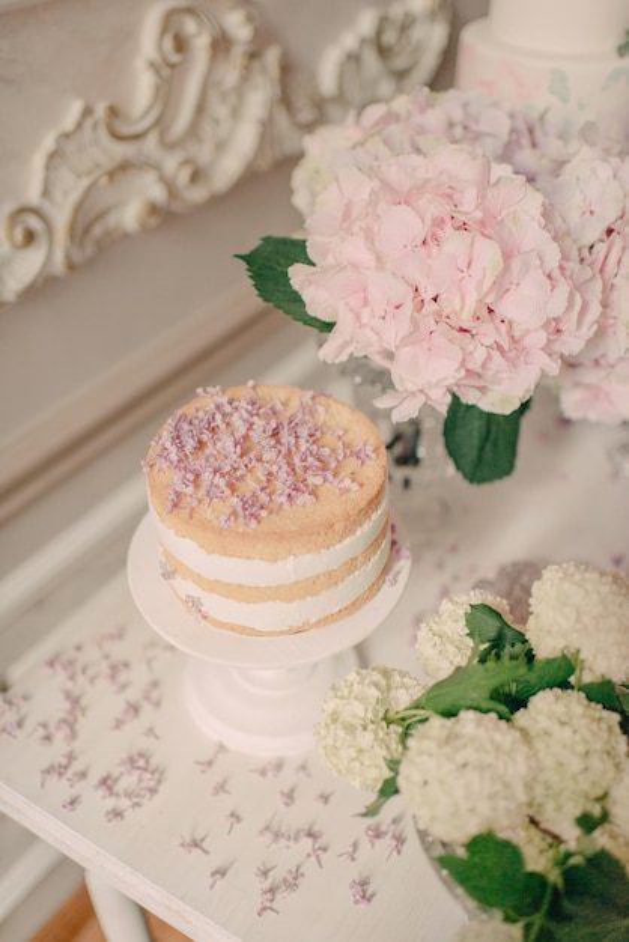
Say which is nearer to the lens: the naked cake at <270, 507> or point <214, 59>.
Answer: naked cake at <270, 507>
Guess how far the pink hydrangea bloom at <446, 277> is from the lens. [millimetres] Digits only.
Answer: 880
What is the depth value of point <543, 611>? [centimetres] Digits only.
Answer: 79.4
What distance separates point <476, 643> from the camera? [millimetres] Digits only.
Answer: 809
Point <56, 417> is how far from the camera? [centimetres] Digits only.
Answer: 113.6
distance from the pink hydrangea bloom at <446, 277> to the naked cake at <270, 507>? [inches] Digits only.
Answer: 7.9
